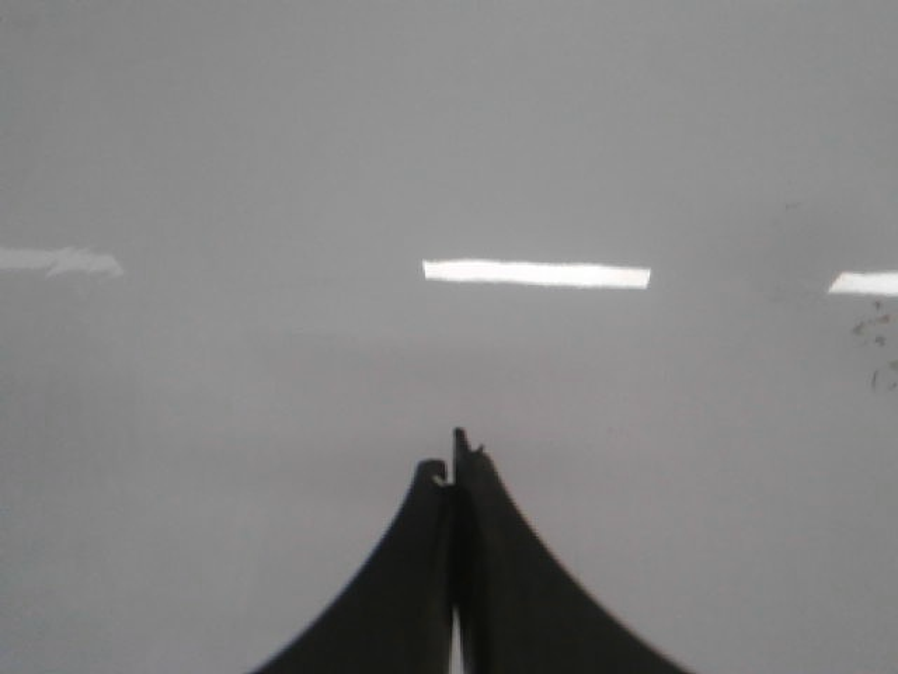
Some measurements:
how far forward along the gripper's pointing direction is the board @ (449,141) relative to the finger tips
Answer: 36.2 centimetres
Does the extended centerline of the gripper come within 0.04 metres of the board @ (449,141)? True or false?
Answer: True
